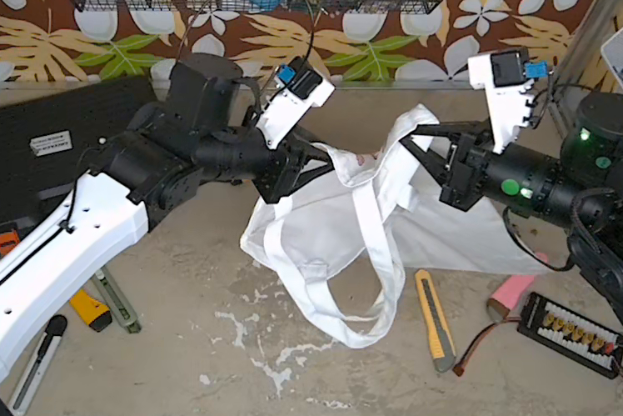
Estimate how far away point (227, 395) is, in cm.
85.7
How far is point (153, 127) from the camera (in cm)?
58.6
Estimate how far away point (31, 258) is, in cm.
47.3
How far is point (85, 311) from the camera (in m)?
0.922
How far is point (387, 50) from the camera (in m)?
1.220
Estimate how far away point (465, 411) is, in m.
0.845
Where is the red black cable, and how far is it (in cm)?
(480, 334), 90.9 cm
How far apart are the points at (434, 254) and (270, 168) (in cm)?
36.1
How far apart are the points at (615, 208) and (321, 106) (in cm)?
27.7
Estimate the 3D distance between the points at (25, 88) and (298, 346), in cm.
76.5
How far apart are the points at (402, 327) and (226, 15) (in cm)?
62.8
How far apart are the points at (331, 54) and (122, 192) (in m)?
0.787
